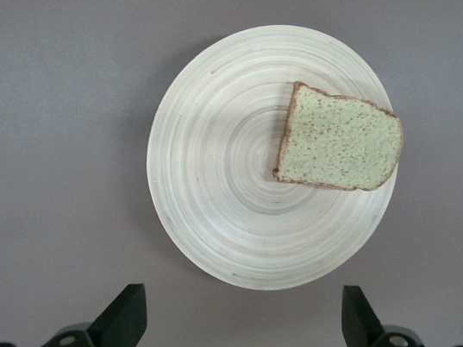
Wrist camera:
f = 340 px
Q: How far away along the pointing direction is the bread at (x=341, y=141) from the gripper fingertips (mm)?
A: Approximately 242 mm
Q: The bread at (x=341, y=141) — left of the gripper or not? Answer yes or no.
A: No
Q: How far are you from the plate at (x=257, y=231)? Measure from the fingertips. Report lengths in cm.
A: Approximately 24.9 cm
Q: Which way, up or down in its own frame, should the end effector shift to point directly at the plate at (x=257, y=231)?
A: Down
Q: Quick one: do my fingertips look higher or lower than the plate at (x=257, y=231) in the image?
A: Lower
